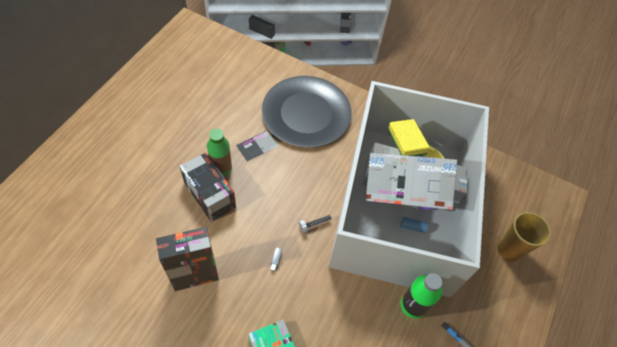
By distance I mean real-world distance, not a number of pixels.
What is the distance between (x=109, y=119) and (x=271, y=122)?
0.390 metres

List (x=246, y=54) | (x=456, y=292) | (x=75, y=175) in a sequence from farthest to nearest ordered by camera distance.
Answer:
(x=246, y=54), (x=75, y=175), (x=456, y=292)

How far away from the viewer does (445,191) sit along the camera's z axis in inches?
38.01

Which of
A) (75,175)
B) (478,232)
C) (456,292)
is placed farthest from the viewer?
(75,175)

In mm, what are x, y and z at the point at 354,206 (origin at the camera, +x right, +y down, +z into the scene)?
(105, 75, 1145)

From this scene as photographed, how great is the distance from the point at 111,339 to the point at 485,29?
2.407 meters

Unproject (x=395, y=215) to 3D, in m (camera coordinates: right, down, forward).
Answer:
(0.195, 0.095, 1.140)

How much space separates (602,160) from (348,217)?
169.8 centimetres

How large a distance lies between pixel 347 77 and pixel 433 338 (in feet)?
5.386

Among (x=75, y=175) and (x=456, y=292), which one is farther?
(x=75, y=175)

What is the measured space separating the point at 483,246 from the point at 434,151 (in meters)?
0.243

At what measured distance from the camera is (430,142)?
1.240 m

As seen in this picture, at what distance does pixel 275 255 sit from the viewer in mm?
1063

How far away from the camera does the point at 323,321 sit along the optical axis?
1.010m

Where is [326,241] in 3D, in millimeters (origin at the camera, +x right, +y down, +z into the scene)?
(39, 147, 1100)

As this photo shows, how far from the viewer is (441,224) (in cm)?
113.7

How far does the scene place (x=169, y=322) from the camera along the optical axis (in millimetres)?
990

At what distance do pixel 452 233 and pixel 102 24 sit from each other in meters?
0.931

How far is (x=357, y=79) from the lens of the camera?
96.19 inches

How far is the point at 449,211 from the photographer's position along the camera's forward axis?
45.46 inches

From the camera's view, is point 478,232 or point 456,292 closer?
point 478,232

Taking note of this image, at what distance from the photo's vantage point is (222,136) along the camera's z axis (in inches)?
41.86
